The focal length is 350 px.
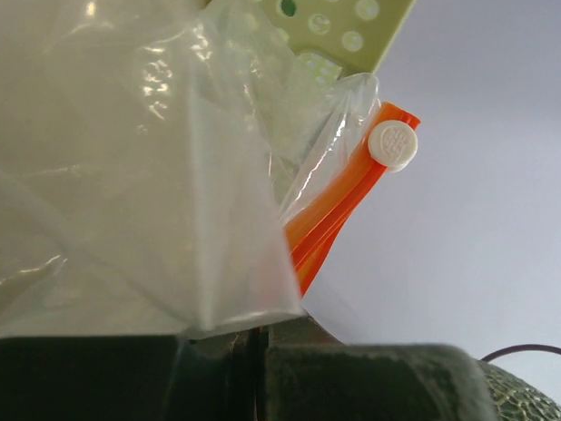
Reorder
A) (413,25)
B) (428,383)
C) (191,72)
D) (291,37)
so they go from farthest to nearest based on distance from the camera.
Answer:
1. (413,25)
2. (191,72)
3. (291,37)
4. (428,383)

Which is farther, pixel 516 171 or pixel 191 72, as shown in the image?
pixel 516 171

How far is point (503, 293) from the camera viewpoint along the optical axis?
74.0 centimetres

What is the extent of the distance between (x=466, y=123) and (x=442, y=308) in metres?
0.39

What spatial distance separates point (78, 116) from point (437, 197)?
71.2 cm

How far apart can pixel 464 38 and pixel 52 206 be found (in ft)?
2.55

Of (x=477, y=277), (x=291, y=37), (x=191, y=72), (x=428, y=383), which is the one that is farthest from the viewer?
(x=477, y=277)

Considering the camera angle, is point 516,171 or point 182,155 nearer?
point 182,155

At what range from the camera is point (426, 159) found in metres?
0.71

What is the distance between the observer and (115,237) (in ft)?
0.43

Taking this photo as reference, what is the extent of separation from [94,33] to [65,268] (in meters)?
0.09

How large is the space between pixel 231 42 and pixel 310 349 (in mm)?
134

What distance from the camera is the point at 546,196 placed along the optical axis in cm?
70.2

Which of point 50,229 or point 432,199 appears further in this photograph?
point 432,199

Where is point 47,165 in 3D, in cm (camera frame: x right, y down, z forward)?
(-8.9, -1.7, 13.5)

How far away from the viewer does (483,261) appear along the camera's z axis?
2.406ft

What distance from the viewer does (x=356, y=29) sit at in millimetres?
138

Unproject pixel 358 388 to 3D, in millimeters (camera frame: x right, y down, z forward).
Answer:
(7, 16, 31)

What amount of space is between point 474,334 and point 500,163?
1.214ft

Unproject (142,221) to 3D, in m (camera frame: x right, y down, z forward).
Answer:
(-0.051, 0.004, 0.132)

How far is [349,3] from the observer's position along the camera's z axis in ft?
0.43

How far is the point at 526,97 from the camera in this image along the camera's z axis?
0.69 metres

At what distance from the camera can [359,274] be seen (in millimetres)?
760
